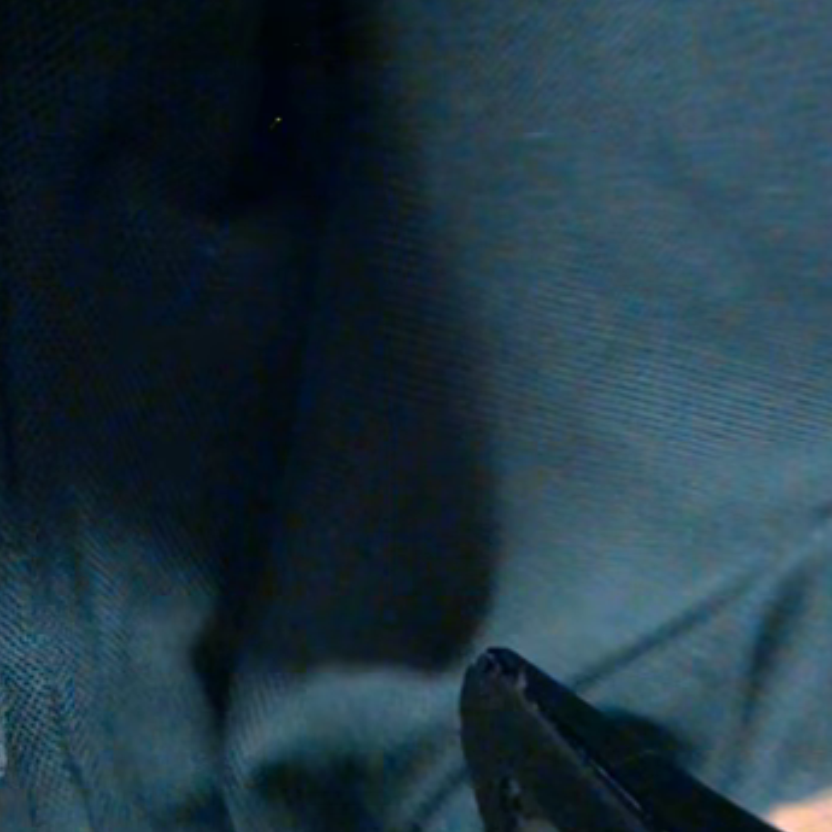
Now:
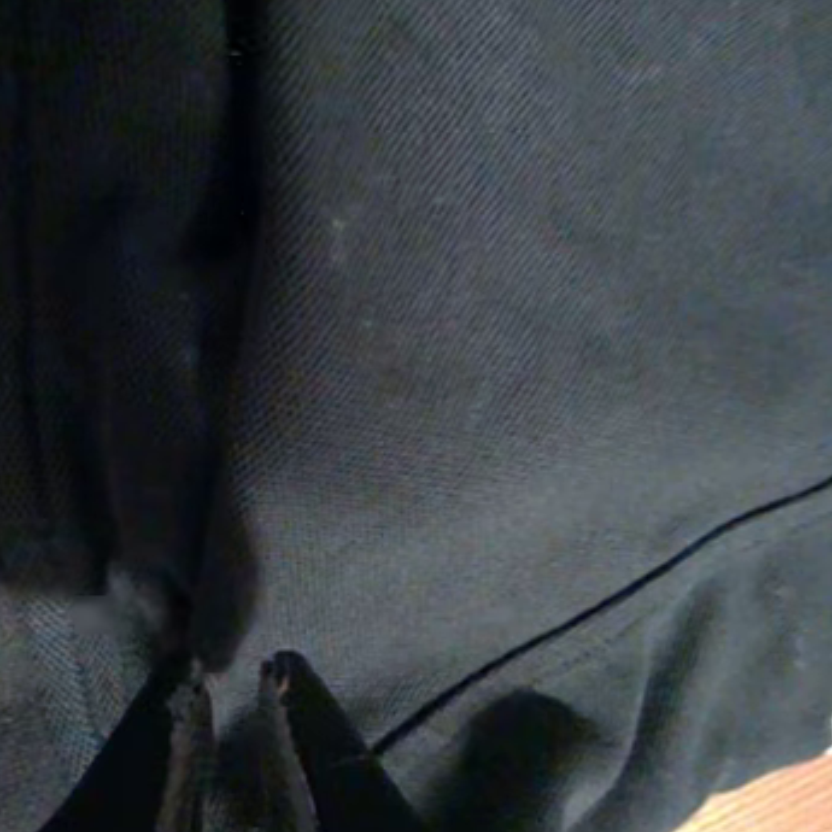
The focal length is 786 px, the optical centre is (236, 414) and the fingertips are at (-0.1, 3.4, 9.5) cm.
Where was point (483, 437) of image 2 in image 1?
[574, 412]
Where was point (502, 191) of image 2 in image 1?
[607, 126]
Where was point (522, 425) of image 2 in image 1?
[617, 401]
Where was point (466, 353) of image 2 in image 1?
[560, 314]
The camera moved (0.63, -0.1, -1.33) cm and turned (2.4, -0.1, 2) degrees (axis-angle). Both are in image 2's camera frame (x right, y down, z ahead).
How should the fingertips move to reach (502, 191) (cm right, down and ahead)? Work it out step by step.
Same point in image 1: (607, 126)
Lens distortion: small
Without the rotation = (607, 126) rotated by (-2.4, 0.1, -2) degrees = (594, 150)
Shift in x = 594 - 502 = 92 px
Pixels from centre = 594 - 236 = 358 px
Depth = (focal length * move right - pixels from centre * move ahead) / shift = (786 * 0.63 - 358 * (-1.33)) / 92 = (495.18 - (-476.14)) / 92 = 971.32 / 92 = 10.6 cm
Right of the camera = (x - centre x) * depth / focal length = (502 - 236) * 10.6 / 786 = 3.6 cm
Down from the camera = (y - centre y) * depth / focal length = (191 - 414) * 10.6 / 786 = -3.0 cm
Offset = (right, down, depth) - fingertips = (3.6, -3.0, 10.6) - (-0.1, 3.4, 9.5) = (3.7, -6.4, 1.1) cm
Between the fingers? no
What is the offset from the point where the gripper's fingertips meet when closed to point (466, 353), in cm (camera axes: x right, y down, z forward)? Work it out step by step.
Same point in image 1: (560, 314)
Lens distortion: small
Without the rotation = (560, 314) rotated by (-2.4, 0.1, -2) degrees = (557, 336)
Shift in x = 557 - 466 = 91 px
Pixels from centre = 557 - 236 = 321 px
Depth = (focal length * move right - pixels from centre * move ahead) / shift = (786 * 0.63 - 321 * (-1.33)) / 91 = (495.18 - (-426.93)) / 91 = 922.11 / 91 = 10.1 cm
Right of the camera = (x - centre x) * depth / focal length = (466 - 236) * 10.1 / 786 = 3.0 cm
Down from the camera = (y - centre y) * depth / focal length = (353 - 414) * 10.1 / 786 = -0.8 cm
Offset = (right, down, depth) - fingertips = (3.0, -0.8, 10.1) - (-0.1, 3.4, 9.5) = (3.1, -4.2, 0.6) cm
Between the fingers? no
